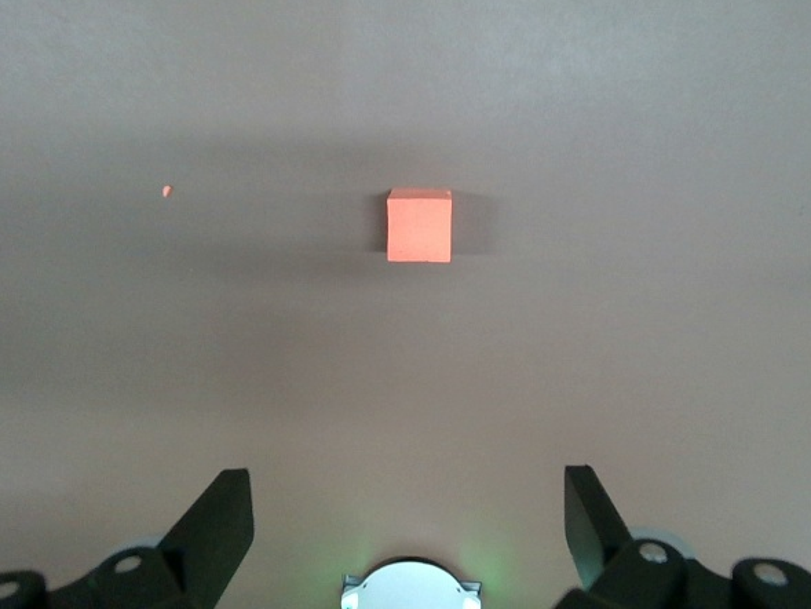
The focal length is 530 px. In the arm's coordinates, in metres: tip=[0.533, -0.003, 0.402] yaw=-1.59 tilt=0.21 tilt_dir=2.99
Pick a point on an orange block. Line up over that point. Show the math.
Orange block: pixel (420, 212)
Where the gripper would land: (438, 226)
Gap right in the picture ≈ -0.016 m
Gap up in the picture ≈ 0.013 m
Picture right, in the arm's axes = (cos(yaw), sin(yaw)) = (cos(-1.59), sin(-1.59)) = (-0.019, -1.000)
Picture up, in the arm's axes = (-sin(yaw), cos(yaw)) = (1.000, -0.019)
Move = gap right × picture right + gap up × picture up = -0.016 × (-0.019, -1.000) + 0.013 × (1.000, -0.019) = (0.013, 0.016) m
Target = tip + move = (0.533, -0.003) + (0.013, 0.016) = (0.546, 0.013) m
Length of the move = √(0.013² + 0.016²) = 0.021 m
Already lined up (within 0.02 m)? 0.021 ≥ 0.02, so no
